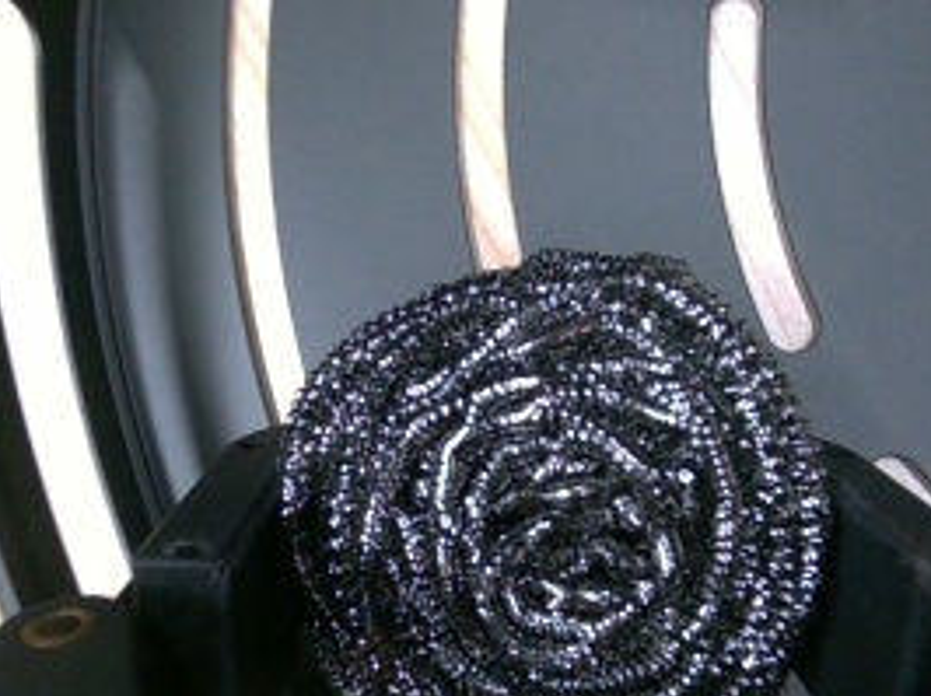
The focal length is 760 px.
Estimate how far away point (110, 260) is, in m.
0.13
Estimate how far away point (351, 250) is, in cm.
12.9
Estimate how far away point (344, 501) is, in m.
0.07
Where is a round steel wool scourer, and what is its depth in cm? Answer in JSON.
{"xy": [558, 501], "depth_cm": 6.1}
